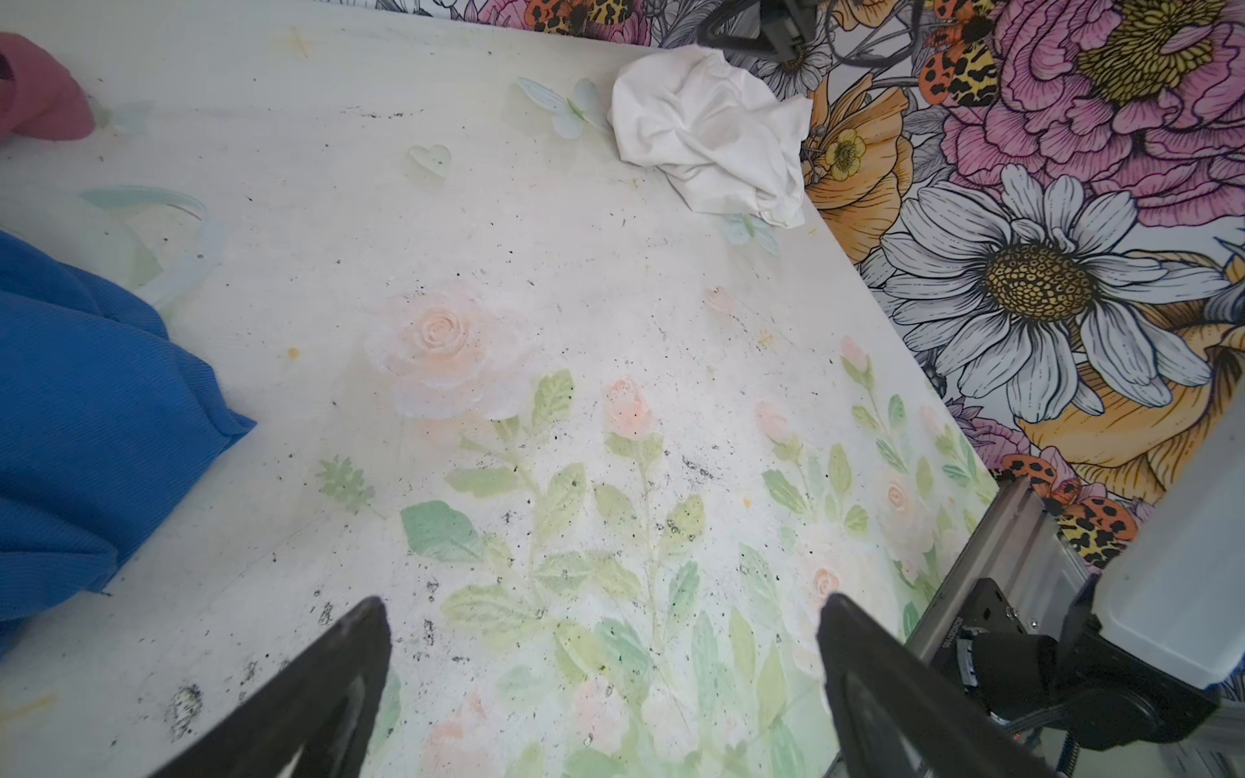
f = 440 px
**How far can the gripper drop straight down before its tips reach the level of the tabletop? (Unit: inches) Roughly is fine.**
8

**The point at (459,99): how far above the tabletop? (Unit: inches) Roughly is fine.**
0

